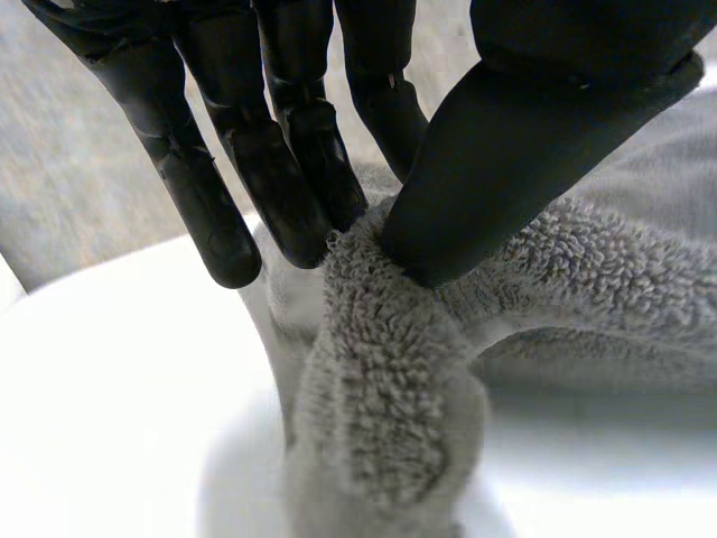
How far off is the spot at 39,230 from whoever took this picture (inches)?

About 22.1 inches.

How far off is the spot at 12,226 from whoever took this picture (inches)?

About 21.8 inches.

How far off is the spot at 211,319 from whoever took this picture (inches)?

About 13.6 inches.

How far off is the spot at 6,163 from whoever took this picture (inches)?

About 20.8 inches.

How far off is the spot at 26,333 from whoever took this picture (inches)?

About 16.9 inches.

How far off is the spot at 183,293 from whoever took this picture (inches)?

About 16.2 inches.

